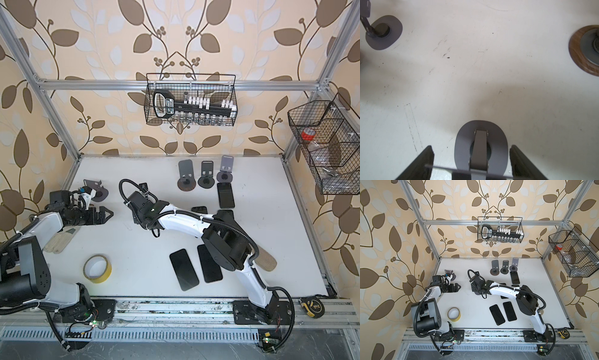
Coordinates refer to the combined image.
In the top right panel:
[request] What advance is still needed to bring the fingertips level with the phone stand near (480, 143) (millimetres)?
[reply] 36 millimetres
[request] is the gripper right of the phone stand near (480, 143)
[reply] no
